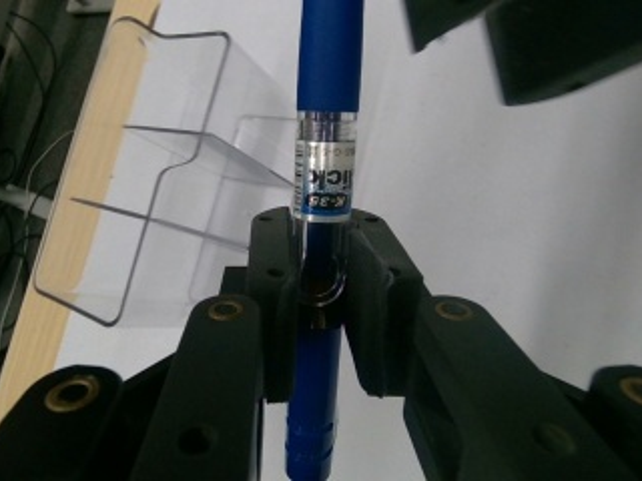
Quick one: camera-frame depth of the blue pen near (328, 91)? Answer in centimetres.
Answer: 8.5 cm
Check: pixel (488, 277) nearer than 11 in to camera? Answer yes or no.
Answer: Yes
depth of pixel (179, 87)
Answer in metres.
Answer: 0.225 m
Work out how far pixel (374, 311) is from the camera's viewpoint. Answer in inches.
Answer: 3.3 in
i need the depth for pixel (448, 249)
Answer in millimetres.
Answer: 213 mm
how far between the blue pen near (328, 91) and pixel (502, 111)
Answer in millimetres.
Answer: 158 mm
